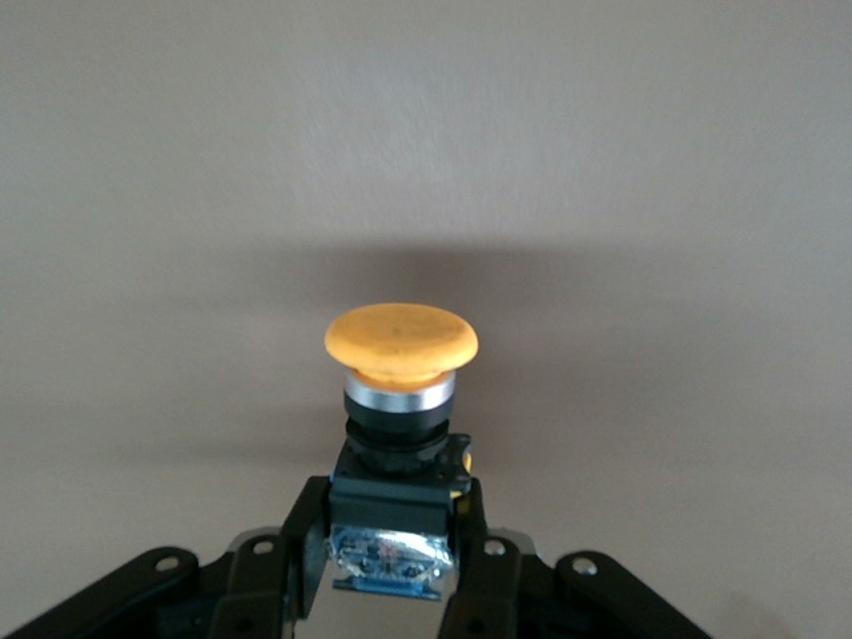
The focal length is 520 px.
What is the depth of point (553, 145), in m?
0.226
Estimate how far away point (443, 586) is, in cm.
15.4
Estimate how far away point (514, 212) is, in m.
0.233
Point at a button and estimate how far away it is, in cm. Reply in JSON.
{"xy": [401, 346], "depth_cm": 12.7}
